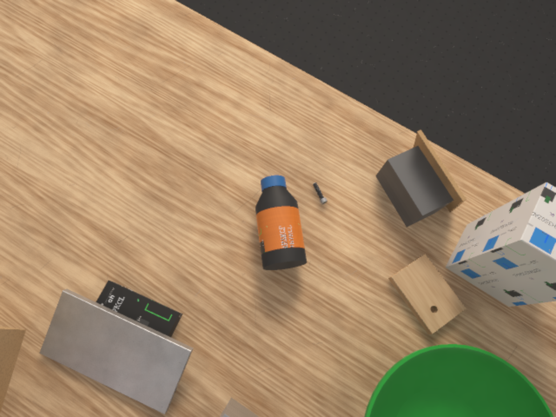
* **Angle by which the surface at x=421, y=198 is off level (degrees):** 0
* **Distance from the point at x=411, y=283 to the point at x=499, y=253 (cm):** 11
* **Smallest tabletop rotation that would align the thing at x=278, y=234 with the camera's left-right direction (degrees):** 82
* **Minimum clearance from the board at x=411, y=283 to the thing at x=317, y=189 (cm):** 12
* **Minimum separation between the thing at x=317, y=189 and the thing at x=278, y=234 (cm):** 3
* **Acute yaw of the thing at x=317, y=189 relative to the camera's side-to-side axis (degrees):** 66
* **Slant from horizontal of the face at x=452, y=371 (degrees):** 38
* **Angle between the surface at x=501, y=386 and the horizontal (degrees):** 51
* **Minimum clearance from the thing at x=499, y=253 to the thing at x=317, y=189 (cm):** 16
